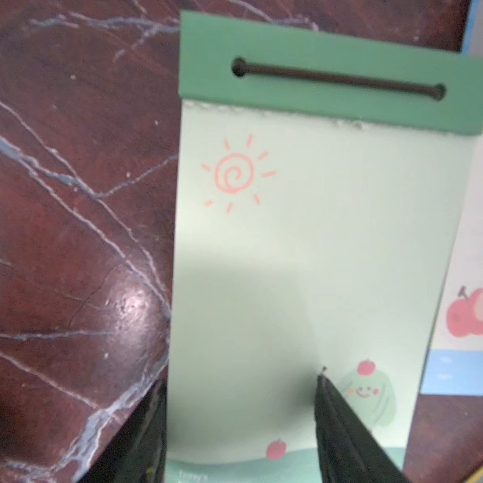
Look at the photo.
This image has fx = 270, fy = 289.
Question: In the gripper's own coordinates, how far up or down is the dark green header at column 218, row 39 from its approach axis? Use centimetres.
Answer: up 10 cm

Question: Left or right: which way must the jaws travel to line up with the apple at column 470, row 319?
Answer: right

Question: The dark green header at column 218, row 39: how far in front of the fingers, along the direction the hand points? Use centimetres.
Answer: 2 cm

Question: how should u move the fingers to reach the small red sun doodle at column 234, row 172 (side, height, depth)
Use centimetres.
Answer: left 0 cm, up 7 cm, forward 2 cm

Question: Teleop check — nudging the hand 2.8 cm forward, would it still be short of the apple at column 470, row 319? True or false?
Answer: false

